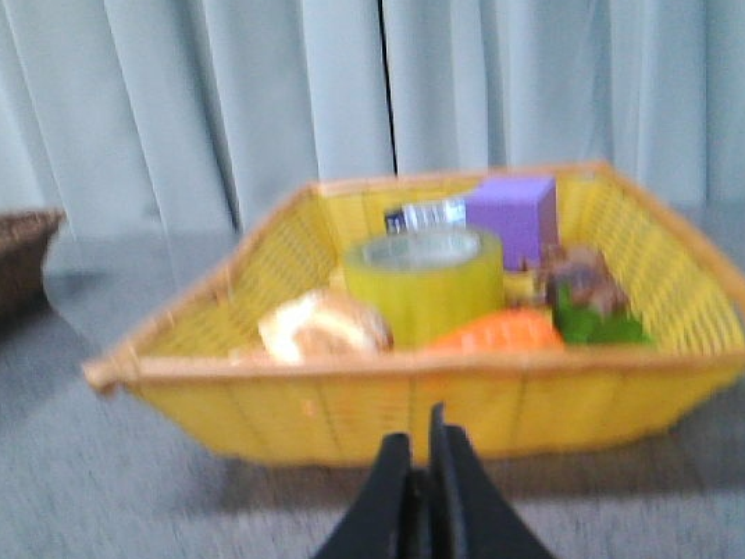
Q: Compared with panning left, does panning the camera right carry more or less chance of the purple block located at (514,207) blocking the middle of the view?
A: more
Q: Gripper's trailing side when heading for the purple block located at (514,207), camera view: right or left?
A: left
